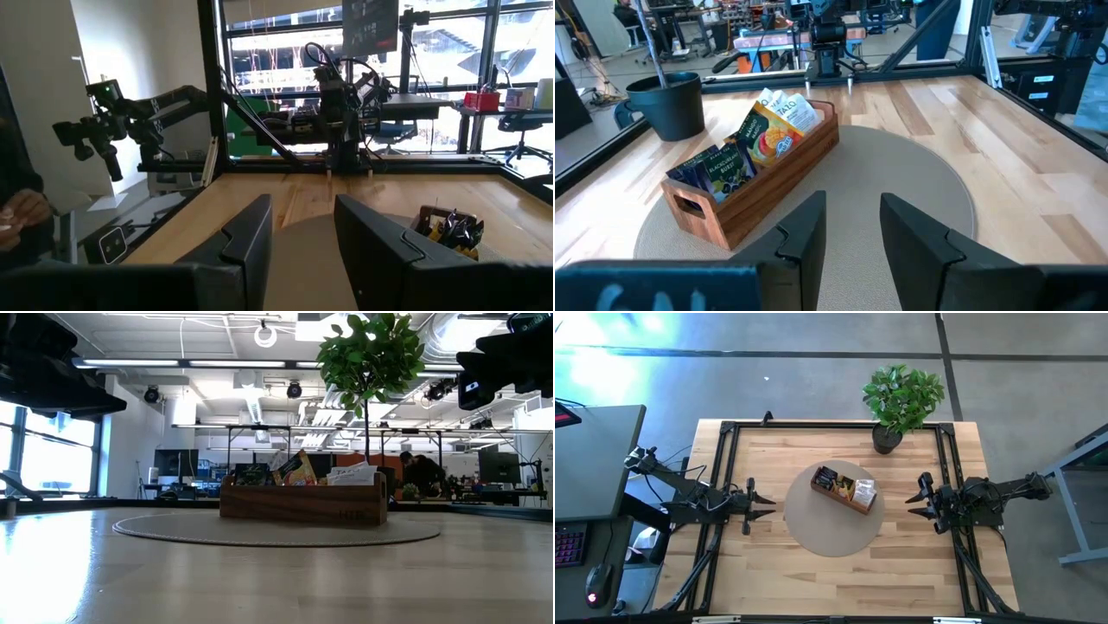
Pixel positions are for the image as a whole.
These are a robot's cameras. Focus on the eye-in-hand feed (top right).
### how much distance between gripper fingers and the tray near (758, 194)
21.9 cm away.

